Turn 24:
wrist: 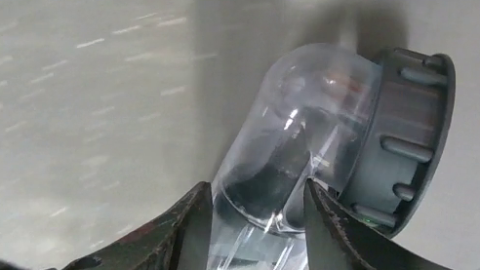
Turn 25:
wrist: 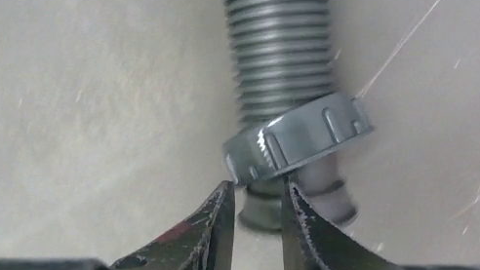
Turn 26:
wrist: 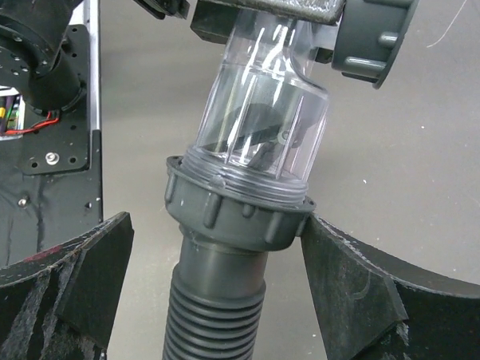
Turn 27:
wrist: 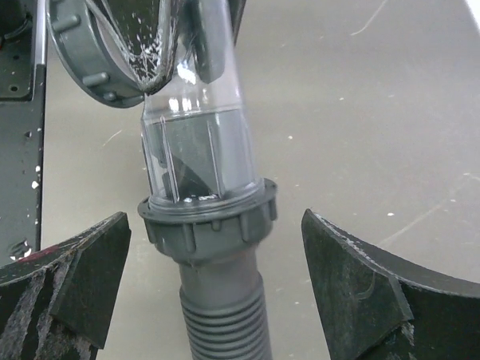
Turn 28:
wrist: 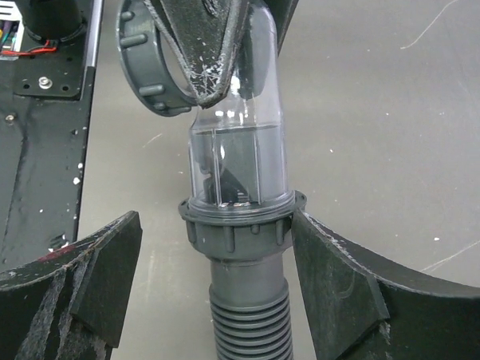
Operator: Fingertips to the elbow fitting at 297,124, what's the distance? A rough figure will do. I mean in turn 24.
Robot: Roughly 3 centimeters
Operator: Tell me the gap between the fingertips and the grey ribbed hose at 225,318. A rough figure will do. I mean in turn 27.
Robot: Roughly 5 centimeters
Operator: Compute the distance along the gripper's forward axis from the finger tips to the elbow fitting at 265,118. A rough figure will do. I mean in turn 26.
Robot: Roughly 1 centimeter
